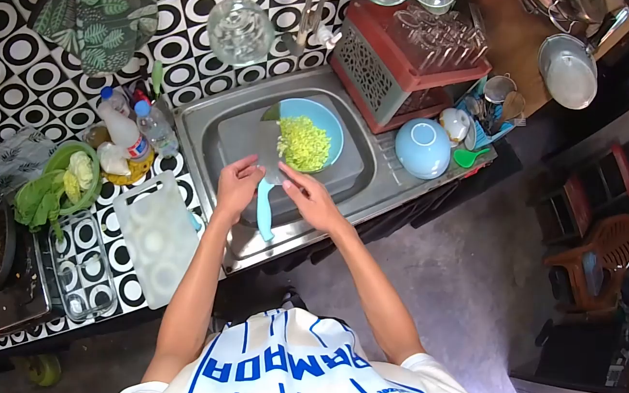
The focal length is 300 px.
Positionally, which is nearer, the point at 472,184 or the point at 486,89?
the point at 486,89

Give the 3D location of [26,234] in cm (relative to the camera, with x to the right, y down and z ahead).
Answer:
(-75.3, 9.0, 50.1)

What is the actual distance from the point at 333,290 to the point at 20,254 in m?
1.508

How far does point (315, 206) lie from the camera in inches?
21.22

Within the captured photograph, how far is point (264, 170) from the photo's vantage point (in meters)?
0.581

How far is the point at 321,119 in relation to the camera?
767mm

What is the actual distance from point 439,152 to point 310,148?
0.406m

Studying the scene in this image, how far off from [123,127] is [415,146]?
2.612 feet

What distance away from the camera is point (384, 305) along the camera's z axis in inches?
18.75

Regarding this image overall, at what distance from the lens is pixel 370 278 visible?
0.498 m

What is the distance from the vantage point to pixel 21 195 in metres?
0.452

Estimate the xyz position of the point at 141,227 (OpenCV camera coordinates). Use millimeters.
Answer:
(-453, 79, 683)

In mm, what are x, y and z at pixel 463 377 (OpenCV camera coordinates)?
(1062, 1175, 1548)

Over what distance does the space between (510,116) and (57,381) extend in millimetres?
2476

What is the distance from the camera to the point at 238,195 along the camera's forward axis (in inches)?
20.45

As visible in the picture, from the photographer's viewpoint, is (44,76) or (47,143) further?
(47,143)

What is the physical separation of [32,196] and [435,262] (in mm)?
1934

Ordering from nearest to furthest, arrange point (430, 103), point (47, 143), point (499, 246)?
point (47, 143)
point (430, 103)
point (499, 246)

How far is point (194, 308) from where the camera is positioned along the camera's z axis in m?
0.414

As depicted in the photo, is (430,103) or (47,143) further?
(430,103)

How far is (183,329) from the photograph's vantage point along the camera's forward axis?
384 mm

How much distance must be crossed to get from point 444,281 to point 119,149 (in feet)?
5.962

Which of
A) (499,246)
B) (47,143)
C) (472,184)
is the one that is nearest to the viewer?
(47,143)
